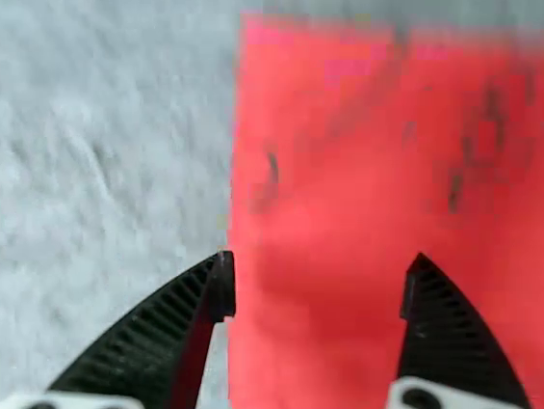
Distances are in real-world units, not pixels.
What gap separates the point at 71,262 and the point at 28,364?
0.060 m

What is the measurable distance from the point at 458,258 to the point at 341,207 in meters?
0.045

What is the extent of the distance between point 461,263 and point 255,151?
0.081 meters

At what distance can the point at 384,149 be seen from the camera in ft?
0.445

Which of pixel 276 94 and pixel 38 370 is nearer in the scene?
pixel 276 94

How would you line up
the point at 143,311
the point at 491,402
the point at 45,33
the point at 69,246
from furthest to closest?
the point at 69,246 > the point at 45,33 > the point at 143,311 > the point at 491,402

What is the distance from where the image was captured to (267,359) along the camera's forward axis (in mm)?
179

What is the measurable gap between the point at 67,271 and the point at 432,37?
14.5 cm

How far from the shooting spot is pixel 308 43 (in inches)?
4.87

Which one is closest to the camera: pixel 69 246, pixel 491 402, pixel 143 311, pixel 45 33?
pixel 491 402

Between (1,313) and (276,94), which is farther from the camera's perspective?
(1,313)

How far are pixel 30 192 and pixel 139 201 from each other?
3.6 centimetres

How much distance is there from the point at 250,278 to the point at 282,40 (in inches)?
3.24

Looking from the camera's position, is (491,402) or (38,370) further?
(38,370)

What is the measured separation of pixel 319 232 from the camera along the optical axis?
0.151m

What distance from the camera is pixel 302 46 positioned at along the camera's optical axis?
0.124 metres

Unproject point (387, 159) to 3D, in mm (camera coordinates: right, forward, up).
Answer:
(36, 138, 14)

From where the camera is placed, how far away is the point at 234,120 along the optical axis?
5.41 inches

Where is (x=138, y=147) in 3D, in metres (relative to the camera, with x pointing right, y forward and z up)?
(-0.043, 0.140, 0.019)

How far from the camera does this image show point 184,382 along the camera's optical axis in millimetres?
91

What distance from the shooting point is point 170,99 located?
0.134 m

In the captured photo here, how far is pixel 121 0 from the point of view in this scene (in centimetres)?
12.1

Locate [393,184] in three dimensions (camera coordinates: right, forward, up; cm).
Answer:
(3.9, 14.2, 0.6)
